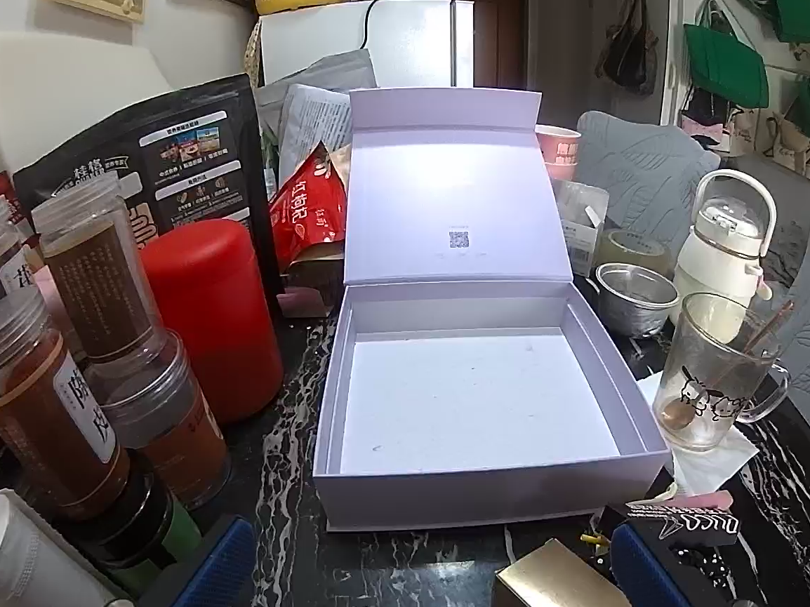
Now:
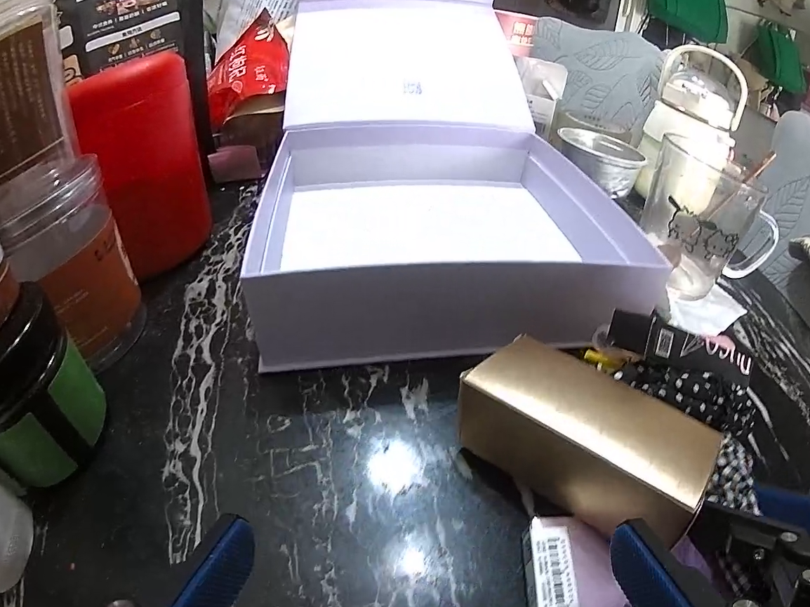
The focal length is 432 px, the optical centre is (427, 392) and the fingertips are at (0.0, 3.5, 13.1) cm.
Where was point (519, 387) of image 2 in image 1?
[534, 587]
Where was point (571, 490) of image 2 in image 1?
out of view
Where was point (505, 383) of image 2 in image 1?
[525, 582]
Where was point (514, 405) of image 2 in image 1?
[528, 602]
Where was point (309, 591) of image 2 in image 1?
out of view
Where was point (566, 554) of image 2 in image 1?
out of view
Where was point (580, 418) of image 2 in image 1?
out of view
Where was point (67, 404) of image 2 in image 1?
[176, 550]
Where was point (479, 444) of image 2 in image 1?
out of view
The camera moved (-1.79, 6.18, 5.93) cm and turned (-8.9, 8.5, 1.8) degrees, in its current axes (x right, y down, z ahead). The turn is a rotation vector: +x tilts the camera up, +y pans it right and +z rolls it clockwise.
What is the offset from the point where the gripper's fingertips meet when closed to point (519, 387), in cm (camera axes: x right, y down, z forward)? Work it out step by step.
Match in image 1: (534, 587)
Lens distortion: too large to triangulate
Estimated depth ~ 15.8 cm
Right of the camera = (x - centre x) * depth / focal length = (519 - 427) * 15.8 / 432 = 3.4 cm
Down from the camera = (y - centre y) * depth / focal length = (387 - 392) * 15.8 / 432 = -0.2 cm
From the fingertips = (right, down, depth) - fingertips = (3.4, -0.2, 15.8) - (0.0, 3.5, 13.1) = (3.4, -3.7, 2.7) cm
Between the fingers? no
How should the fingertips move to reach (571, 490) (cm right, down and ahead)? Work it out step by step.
Match in image 1: out of view, so can't triangulate
Estimated depth ~ 14.8 cm
Right of the camera ~ 5.2 cm
Down from the camera ~ 3.6 cm
From the fingertips = (right, down, depth) - fingertips = (5.2, 3.6, 14.8) - (0.0, 3.5, 13.1) = (5.2, 0.1, 1.7) cm
Between the fingers? no
